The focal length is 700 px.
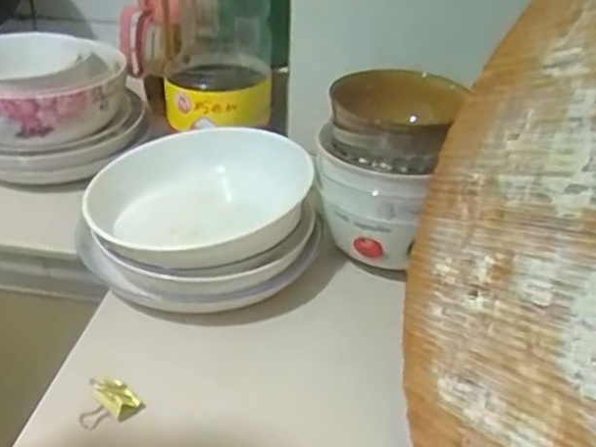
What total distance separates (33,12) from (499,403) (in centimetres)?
99.7

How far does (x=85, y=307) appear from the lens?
30.32 inches

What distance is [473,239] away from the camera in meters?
0.45

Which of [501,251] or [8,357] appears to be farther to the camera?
[8,357]

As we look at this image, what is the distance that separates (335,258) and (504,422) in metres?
0.28

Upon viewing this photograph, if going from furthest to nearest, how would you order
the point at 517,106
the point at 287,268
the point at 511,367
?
the point at 287,268 → the point at 517,106 → the point at 511,367

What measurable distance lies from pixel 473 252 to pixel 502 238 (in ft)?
0.08

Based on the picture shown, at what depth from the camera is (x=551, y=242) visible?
0.39m

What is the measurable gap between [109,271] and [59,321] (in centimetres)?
21.8

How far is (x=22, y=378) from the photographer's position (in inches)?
32.41

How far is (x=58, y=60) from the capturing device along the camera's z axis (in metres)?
0.78

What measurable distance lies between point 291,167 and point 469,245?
0.23 m

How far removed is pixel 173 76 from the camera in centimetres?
72.8

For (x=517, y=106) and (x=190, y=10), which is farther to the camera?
(x=190, y=10)

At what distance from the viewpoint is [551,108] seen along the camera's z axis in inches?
15.87

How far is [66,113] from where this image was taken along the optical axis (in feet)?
2.36

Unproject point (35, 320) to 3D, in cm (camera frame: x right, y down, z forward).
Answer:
(-30.2, 11.1, 79.4)

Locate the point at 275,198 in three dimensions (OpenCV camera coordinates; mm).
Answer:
(-20, -23, 643)

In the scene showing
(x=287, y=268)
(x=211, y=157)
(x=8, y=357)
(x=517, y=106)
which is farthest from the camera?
(x=8, y=357)

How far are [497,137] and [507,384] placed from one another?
153mm

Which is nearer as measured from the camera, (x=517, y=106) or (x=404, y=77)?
(x=517, y=106)

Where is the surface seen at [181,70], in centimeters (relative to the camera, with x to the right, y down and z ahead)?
(-12.2, -16.1, 72.8)

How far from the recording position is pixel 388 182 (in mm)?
561
